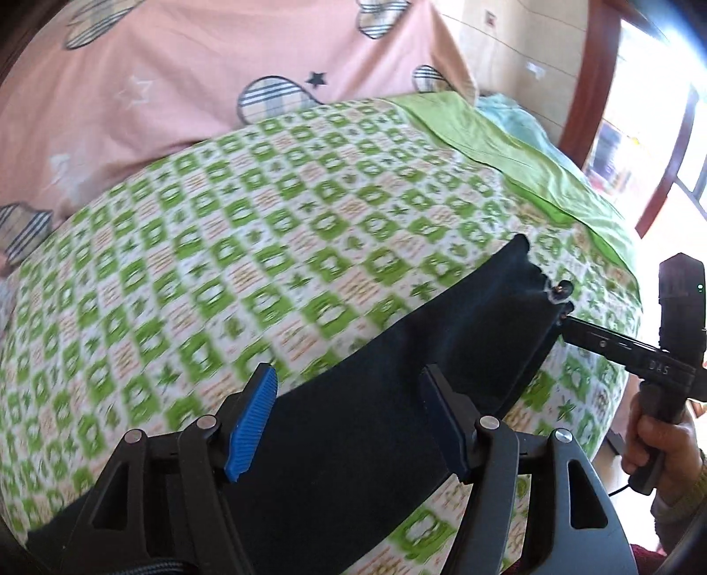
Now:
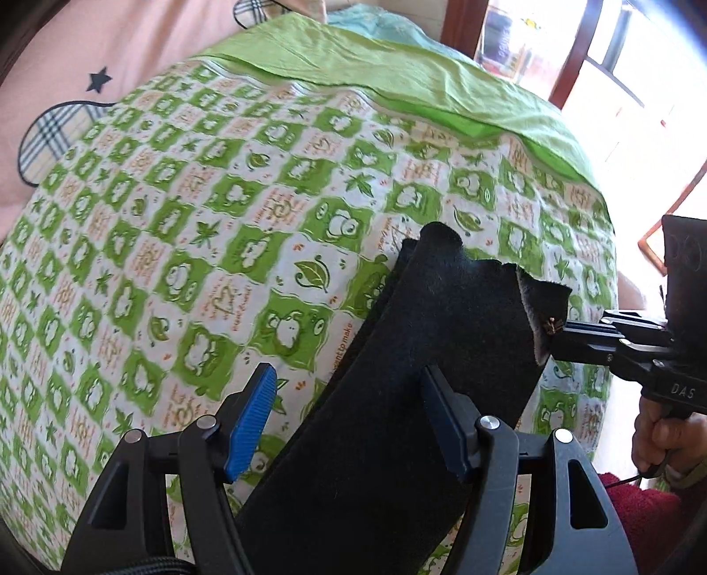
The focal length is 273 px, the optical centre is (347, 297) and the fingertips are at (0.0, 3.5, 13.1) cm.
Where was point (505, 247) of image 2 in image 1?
[558, 277]
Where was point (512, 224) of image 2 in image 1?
[566, 269]
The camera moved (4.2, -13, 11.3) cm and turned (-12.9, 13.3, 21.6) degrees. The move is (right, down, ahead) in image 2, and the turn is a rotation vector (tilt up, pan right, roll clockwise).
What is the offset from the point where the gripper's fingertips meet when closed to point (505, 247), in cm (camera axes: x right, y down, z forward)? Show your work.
Same point in image 1: (558, 277)
Lens distortion: too large to triangulate
Estimated depth: about 17.7 cm
Right of the camera: about 11.8 cm
Down from the camera: about -3.8 cm
Offset = (right, down, depth) - fingertips = (11.8, -3.8, 17.7) - (0.0, 3.5, 13.1) = (11.8, -7.3, 4.6) cm
If I closed now, would that point be between the fingertips? no
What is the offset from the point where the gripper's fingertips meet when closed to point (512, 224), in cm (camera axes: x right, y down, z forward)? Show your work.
Same point in image 1: (566, 269)
Lens distortion: too large to triangulate
Estimated depth: about 18.5 cm
Right of the camera: about 13.3 cm
Down from the camera: about -5.9 cm
Offset = (right, down, depth) - fingertips = (13.3, -5.9, 18.5) - (0.0, 3.5, 13.1) = (13.3, -9.4, 5.4) cm
If I closed now, would that point be between the fingertips? no
